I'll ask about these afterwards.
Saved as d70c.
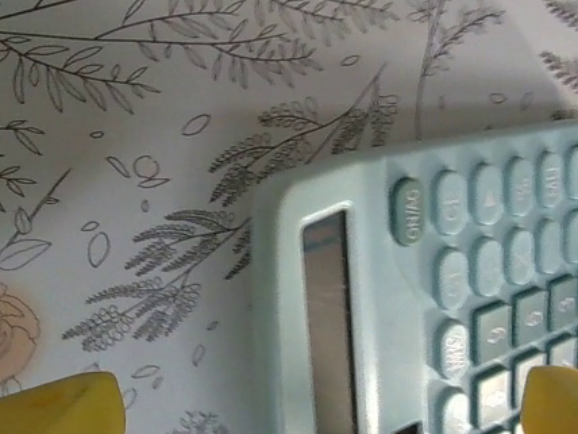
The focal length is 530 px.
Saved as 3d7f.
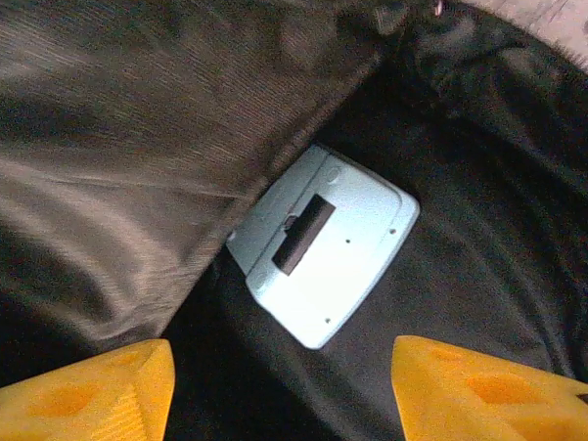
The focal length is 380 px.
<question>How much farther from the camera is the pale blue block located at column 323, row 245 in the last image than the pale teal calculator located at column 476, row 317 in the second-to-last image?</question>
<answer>3.3 inches</answer>
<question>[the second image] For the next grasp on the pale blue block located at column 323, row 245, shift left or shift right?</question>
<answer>right</answer>
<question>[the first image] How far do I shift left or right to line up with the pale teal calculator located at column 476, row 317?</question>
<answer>right by 1.8 inches</answer>
